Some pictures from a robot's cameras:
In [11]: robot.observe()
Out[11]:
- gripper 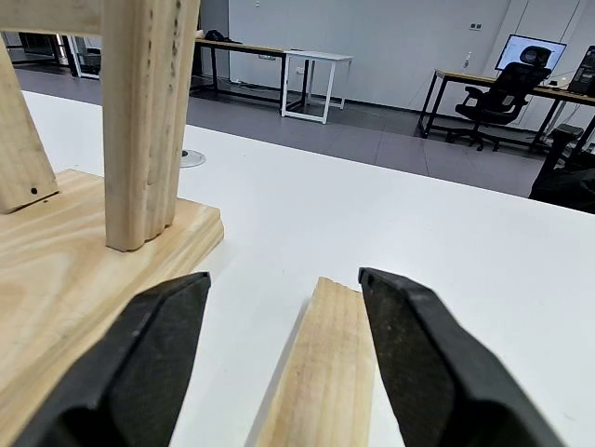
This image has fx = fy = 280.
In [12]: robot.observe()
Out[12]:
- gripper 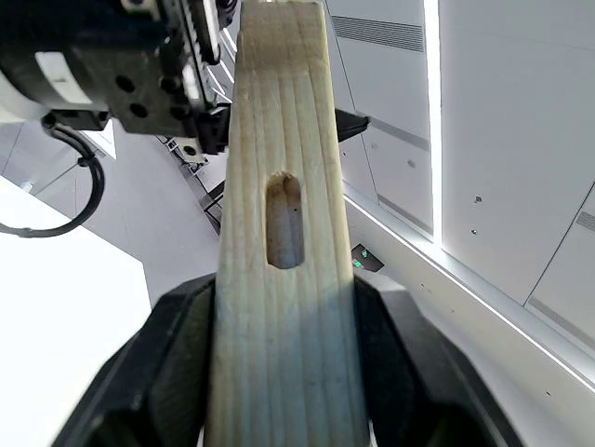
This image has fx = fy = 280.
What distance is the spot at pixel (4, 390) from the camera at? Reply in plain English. Measured from the camera, the spot at pixel (4, 390) is 13.0 inches away.
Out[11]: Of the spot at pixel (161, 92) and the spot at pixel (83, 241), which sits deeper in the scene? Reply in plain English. Measured from the camera, the farther of the spot at pixel (161, 92) and the spot at pixel (83, 241) is the spot at pixel (83, 241).
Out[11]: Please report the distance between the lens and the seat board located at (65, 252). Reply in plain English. The distance between the camera and the seat board located at (65, 252) comes out to 5.8 inches.
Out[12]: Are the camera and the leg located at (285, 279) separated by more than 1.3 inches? yep
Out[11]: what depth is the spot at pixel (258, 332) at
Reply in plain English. Seen from the camera, the spot at pixel (258, 332) lies at a depth of 6.2 inches.
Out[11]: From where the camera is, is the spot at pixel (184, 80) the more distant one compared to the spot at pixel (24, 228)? nope
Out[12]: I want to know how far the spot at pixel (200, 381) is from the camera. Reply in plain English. The spot at pixel (200, 381) is at a depth of 2.8 inches.
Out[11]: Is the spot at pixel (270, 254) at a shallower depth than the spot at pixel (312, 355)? nope
